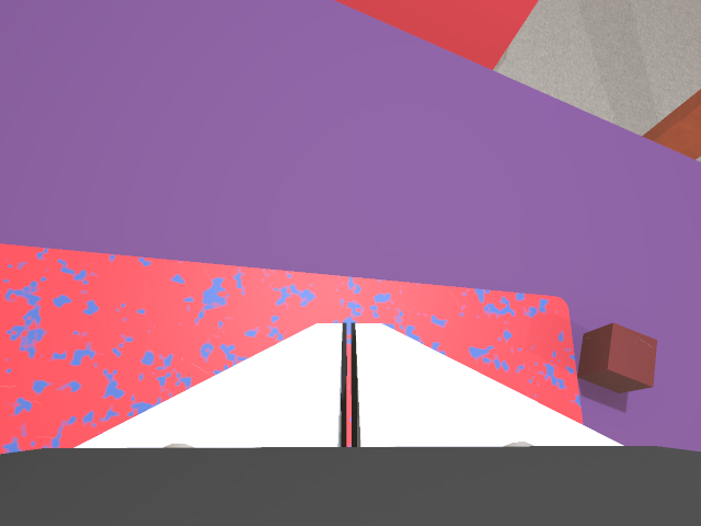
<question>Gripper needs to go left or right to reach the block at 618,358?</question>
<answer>Right</answer>
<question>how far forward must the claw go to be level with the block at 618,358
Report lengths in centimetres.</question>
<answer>20.0 centimetres</answer>
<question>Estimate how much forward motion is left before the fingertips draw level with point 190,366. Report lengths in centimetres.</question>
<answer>17.8 centimetres</answer>
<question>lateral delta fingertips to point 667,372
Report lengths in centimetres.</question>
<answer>23.0 centimetres right</answer>
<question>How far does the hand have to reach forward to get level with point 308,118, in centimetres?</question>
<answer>31.5 centimetres</answer>
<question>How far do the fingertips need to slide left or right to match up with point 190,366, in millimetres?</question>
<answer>95 millimetres left</answer>
